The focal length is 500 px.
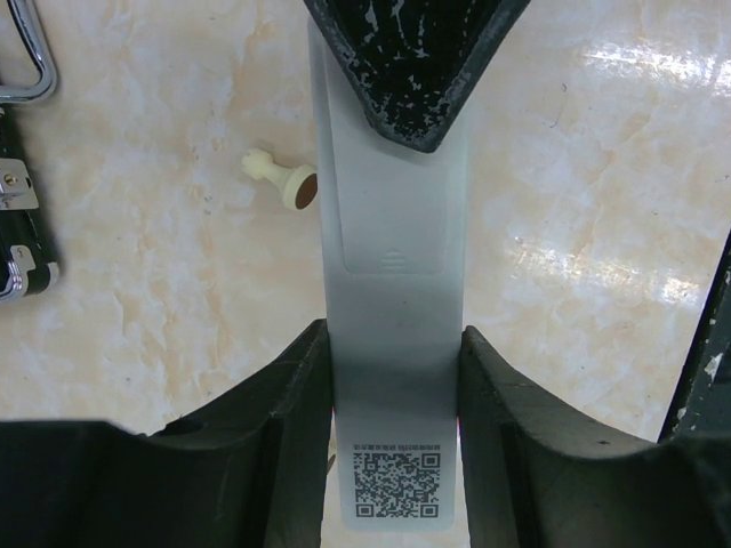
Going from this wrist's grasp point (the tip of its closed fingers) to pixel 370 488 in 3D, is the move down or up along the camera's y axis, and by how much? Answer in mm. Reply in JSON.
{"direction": "down", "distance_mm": 43}

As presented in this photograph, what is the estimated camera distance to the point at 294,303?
27.7 cm

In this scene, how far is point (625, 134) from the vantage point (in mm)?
229

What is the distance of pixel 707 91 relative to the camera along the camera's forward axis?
21.8cm

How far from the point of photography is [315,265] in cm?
27.1

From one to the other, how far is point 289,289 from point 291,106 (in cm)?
9.8

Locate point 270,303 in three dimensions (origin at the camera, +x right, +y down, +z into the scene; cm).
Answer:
(-5.3, 1.6, 28.0)

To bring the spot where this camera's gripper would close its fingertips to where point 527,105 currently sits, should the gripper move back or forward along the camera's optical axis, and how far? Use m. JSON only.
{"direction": "forward", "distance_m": 0.087}

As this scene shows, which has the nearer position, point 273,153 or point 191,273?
point 273,153

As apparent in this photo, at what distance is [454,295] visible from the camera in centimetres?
12.2

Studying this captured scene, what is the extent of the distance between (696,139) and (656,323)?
0.296 ft

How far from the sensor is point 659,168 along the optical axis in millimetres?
228

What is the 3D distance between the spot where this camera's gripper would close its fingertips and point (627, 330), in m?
0.155

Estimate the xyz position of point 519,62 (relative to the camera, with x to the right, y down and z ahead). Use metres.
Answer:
(0.075, -0.103, 0.234)

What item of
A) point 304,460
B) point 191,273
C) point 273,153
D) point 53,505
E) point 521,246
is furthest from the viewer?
point 191,273

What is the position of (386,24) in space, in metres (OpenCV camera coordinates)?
(0.003, -0.039, 0.078)

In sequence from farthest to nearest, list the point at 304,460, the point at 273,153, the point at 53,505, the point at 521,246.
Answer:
the point at 273,153 > the point at 521,246 > the point at 304,460 > the point at 53,505

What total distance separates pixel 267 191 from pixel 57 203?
132mm

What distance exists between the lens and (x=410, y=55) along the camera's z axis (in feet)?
0.264

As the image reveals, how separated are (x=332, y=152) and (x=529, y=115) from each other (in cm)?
16.0

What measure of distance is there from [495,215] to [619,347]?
0.304 ft

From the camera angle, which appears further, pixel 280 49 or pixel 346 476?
pixel 280 49

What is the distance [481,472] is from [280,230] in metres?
0.202

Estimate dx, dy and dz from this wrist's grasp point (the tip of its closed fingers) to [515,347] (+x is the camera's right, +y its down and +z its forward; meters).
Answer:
(0.070, 0.019, 0.105)

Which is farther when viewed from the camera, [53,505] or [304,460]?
[304,460]

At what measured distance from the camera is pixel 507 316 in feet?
0.831

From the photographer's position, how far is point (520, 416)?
8.0 centimetres
